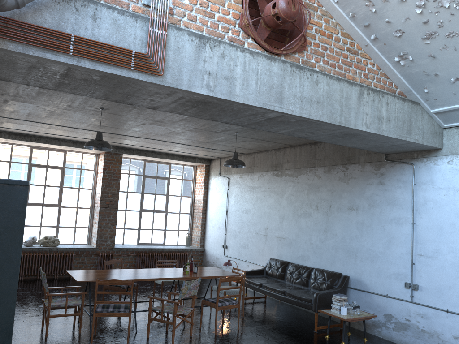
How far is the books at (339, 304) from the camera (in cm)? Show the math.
Endpoints: (332, 303), (347, 304)
Actual span ≈ 27.9 cm
Span in the image = √((347 - 332)² + (304 - 303)²) = 15 px
Focal length ≈ 400 px
Distance = focal length · actual span / span in the image = 400 · 27.9 / 15 = 744.0 cm
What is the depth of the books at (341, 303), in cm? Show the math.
Endpoints: (332, 303), (347, 303)
Actual span ≈ 27.6 cm
Span in the image = 347 - 332 = 15 px
Distance = focal length · actual span / span in the image = 400 · 27.6 / 15 = 736.0 cm
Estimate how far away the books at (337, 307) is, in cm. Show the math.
Endpoints: (331, 304), (347, 307)
Actual span ≈ 29.2 cm
Span in the image = √((347 - 331)² + (307 - 304)²) = 16 px
Distance = focal length · actual span / span in the image = 400 · 29.2 / 16 = 730.0 cm
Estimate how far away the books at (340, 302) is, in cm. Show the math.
Endpoints: (332, 302), (347, 303)
Actual span ≈ 27.2 cm
Span in the image = √((347 - 332)² + (303 - 302)²) = 15 px
Distance = focal length · actual span / span in the image = 400 · 27.2 / 15 = 725.3 cm
